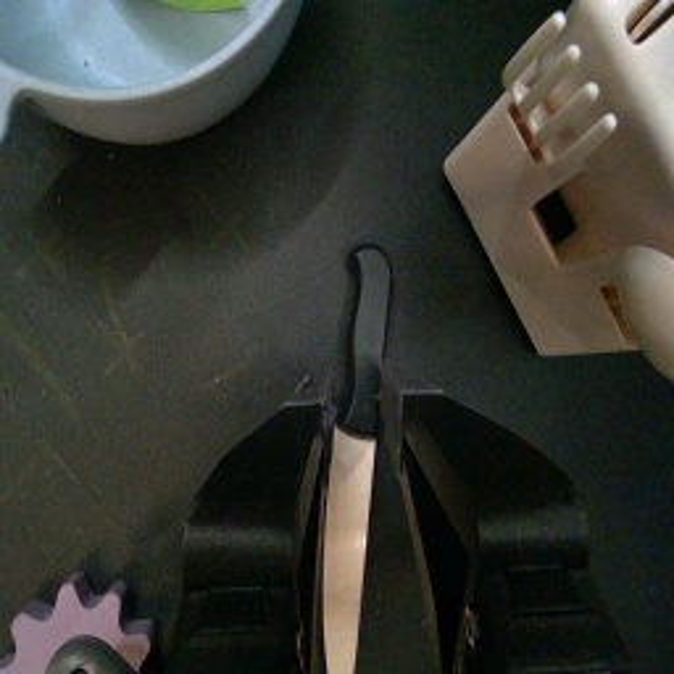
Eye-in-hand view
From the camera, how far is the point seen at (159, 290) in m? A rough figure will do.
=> 0.15
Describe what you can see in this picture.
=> Black gripper jaws are around a knife with a dark handle above a dark, scuffed surface, with a pale slotted block, part of a light blue bowl and a purple cog-shaped object around the edges.
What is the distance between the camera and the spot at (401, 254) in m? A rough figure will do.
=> 0.16
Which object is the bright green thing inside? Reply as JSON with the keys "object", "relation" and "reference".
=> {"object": "bright green thing", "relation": "in", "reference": "light blue bowl"}
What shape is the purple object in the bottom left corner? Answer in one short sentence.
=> It is shaped like a gear, with teeth around its edge.
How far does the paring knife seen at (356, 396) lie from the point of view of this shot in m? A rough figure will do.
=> 0.15
